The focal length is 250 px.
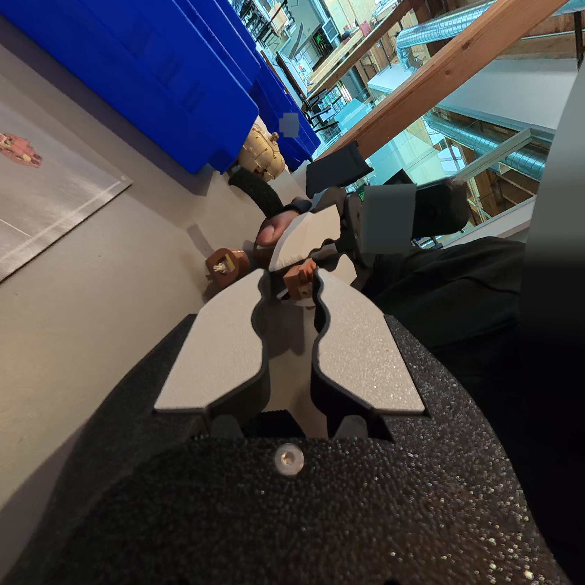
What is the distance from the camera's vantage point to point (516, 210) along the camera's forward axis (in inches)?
100.77

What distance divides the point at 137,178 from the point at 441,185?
248 mm

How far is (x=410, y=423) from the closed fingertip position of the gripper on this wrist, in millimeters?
98

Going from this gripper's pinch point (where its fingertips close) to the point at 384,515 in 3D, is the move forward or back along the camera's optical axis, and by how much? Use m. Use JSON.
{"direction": "back", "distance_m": 0.101}

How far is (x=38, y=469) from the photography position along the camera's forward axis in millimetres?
96

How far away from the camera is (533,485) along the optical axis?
0.187 metres

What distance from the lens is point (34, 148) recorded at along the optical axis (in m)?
0.150

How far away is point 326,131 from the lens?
4.846 m

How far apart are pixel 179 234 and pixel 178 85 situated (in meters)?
0.125

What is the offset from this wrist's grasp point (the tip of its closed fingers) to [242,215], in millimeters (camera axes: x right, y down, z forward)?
(-65, -90, 180)

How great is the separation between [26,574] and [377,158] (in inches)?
216.14

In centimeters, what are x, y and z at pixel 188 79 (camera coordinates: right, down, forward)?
(-8.7, -17.7, 20.4)

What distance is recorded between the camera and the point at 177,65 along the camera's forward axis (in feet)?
0.648

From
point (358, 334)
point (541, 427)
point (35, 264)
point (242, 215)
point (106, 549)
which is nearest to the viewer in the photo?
point (106, 549)

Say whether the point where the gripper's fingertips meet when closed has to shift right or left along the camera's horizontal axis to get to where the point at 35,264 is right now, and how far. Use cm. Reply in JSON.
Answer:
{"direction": "left", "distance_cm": 13.0}

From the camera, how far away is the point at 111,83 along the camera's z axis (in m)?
0.208

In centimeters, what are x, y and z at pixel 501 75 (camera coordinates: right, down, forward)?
(271.1, -281.8, 318.1)

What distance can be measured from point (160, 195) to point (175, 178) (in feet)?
0.133

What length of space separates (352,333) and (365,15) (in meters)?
7.126

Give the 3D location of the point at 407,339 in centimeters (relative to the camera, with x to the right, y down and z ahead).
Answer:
(3.9, 1.6, 8.2)

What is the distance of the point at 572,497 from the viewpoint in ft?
0.568

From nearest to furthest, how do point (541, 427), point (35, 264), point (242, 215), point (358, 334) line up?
point (358, 334)
point (35, 264)
point (541, 427)
point (242, 215)

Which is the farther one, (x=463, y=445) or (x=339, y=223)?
(x=339, y=223)

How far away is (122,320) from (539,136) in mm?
3828

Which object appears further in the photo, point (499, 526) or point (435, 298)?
point (435, 298)

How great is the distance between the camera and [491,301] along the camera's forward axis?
29.9 centimetres

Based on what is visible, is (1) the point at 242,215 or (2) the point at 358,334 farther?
(1) the point at 242,215
